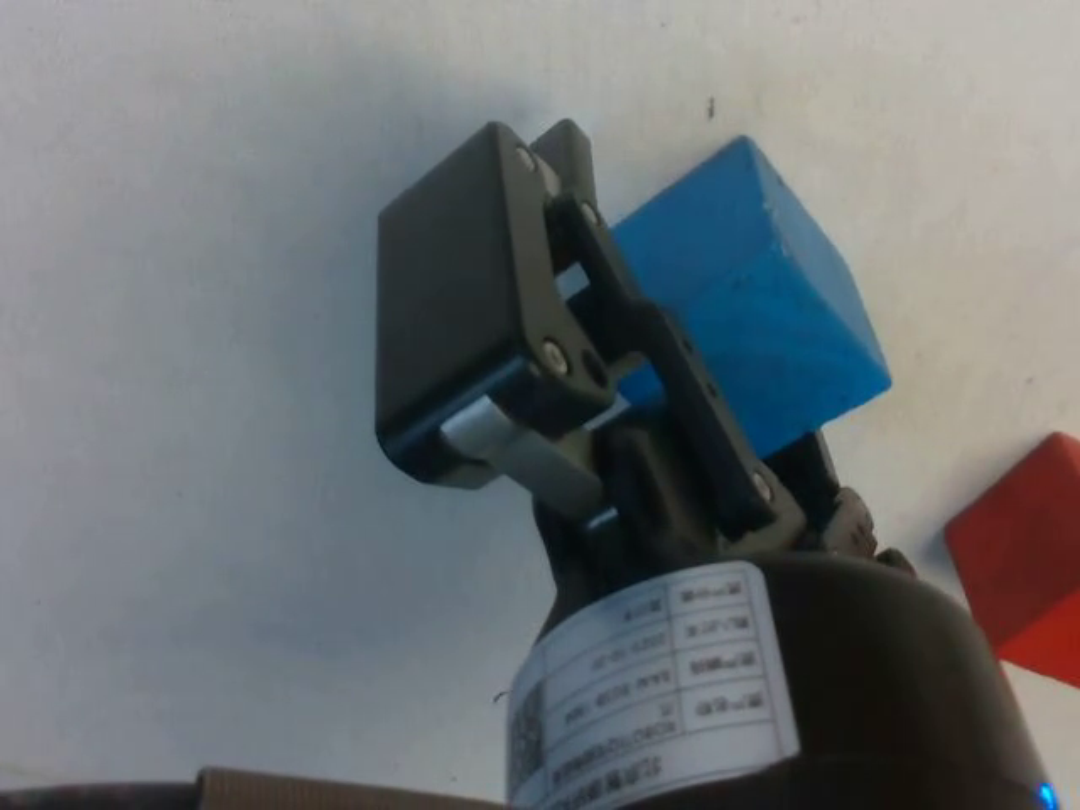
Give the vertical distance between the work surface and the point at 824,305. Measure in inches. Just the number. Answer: 2.2
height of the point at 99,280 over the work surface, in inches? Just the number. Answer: 0.0
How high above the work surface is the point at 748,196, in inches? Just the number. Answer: 1.2
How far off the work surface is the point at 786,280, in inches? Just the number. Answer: 2.2
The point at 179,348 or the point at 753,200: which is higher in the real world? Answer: point at 753,200
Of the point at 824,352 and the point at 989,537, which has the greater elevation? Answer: point at 824,352
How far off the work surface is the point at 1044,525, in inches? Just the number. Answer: 1.0
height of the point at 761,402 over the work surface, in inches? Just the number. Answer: 2.2
